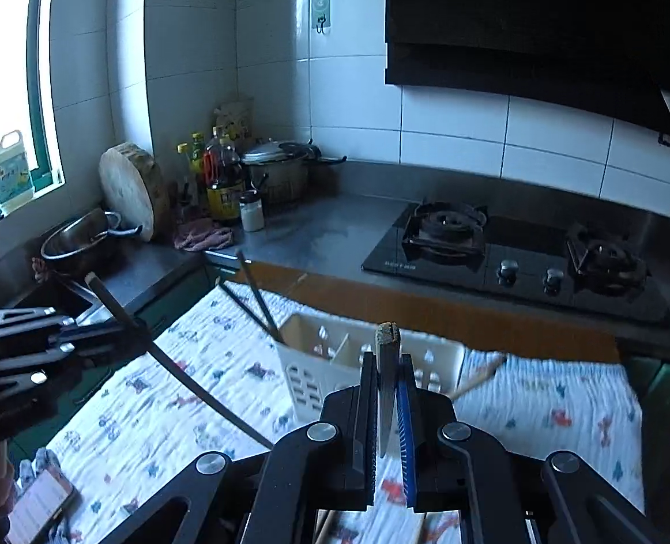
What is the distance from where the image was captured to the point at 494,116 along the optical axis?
35.35 inches

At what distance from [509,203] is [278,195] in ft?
2.386

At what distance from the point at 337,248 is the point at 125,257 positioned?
0.625 m

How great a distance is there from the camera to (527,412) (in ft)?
1.316

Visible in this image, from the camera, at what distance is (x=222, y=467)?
0.219ft

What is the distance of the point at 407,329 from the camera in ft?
1.922

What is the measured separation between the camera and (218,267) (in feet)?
2.984

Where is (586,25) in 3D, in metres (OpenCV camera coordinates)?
(0.612, -0.647, 0.568)

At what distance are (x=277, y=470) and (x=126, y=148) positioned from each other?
41.46 inches

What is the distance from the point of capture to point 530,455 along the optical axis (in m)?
0.345

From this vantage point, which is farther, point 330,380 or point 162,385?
point 162,385

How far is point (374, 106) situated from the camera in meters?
1.053

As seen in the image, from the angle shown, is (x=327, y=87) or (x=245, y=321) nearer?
(x=245, y=321)

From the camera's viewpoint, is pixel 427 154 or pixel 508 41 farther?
pixel 427 154

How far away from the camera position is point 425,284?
724 millimetres

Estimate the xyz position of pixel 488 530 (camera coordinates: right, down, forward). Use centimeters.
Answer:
(2.5, 4.6, 4.6)

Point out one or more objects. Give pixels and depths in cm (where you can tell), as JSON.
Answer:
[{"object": "phone", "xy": [40, 512]}, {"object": "utensil holder", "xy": [326, 350]}, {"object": "dark chopstick", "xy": [187, 379]}, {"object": "cloth", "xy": [556, 414], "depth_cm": 38.9}]

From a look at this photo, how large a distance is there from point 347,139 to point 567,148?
2.337ft
